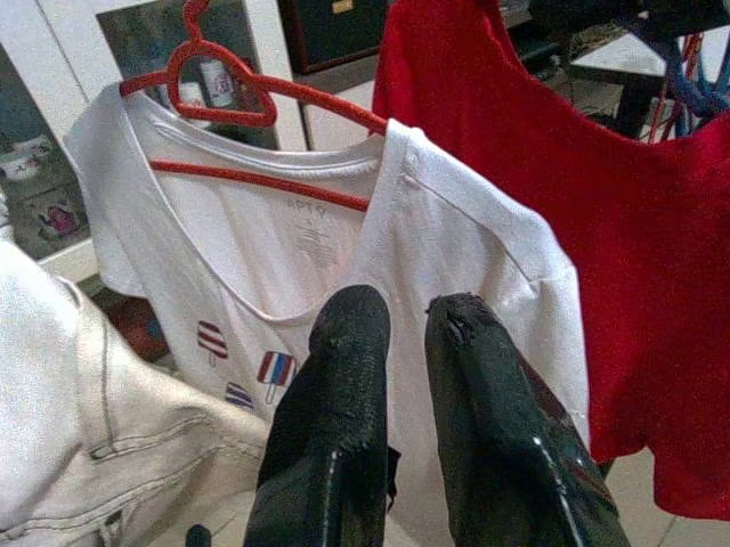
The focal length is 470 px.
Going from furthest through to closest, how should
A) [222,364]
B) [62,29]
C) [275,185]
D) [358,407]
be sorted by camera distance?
[62,29] > [222,364] > [275,185] > [358,407]

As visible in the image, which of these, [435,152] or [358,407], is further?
[435,152]

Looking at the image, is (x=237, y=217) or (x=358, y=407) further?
(x=237, y=217)

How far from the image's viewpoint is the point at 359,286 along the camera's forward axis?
9.5cm

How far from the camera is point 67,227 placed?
79.1 centimetres

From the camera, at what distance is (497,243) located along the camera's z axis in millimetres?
205

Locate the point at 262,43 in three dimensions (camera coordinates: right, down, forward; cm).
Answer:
(-19.6, -41.9, 84.4)

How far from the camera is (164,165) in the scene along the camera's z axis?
320 mm

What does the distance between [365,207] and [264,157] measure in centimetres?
7.1

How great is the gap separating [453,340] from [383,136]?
15.4cm

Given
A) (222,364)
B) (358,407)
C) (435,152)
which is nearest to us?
(358,407)

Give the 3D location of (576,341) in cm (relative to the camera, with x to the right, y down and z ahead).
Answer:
(9.4, 3.1, 21.1)

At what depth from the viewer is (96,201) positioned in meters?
0.380

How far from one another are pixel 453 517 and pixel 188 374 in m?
0.453

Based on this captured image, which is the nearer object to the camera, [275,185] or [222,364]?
[275,185]

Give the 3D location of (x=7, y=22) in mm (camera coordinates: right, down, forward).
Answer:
(-453, -313, 578)

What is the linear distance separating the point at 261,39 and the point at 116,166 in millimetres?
610

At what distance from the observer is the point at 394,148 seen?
0.671ft

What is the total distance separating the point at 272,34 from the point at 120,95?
0.644 metres

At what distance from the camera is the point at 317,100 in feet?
0.678

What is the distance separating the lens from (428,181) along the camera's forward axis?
205 mm

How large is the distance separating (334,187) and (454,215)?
7.6cm

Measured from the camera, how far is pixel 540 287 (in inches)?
8.07
